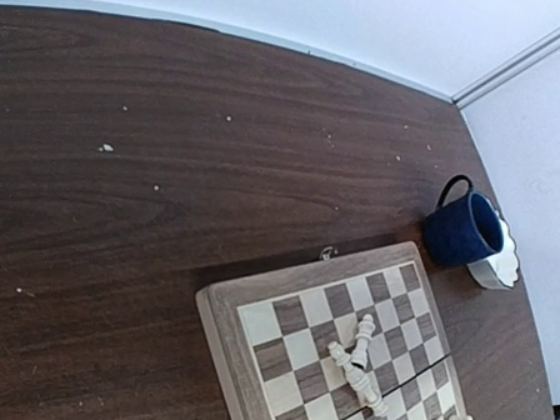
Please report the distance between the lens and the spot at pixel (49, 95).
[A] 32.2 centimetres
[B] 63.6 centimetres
[A]
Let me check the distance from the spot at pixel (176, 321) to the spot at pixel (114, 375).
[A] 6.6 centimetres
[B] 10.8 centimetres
[A]
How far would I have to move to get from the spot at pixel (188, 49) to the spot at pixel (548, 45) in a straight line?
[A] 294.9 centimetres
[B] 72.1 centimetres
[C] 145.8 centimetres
[B]
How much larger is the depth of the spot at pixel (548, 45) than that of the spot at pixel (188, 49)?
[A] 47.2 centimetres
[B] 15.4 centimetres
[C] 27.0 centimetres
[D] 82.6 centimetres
[C]
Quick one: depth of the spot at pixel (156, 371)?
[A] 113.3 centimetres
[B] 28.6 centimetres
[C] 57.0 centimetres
[B]
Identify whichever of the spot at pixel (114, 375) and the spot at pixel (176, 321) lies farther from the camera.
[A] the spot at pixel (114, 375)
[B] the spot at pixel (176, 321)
[B]
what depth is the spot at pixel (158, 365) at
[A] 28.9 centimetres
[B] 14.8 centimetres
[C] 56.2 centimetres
[A]
